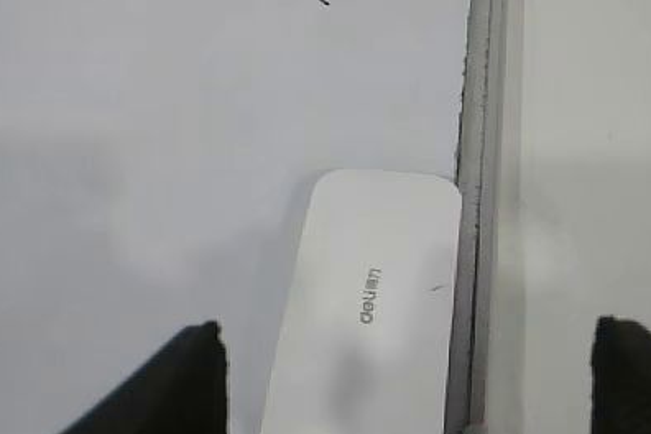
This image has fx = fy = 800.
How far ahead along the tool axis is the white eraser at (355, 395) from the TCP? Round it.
About 12 centimetres, forward only.
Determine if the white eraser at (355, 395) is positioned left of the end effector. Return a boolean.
true
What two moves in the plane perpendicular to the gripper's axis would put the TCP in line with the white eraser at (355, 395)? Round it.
Go 1 centimetre to the left and 10 centimetres down.
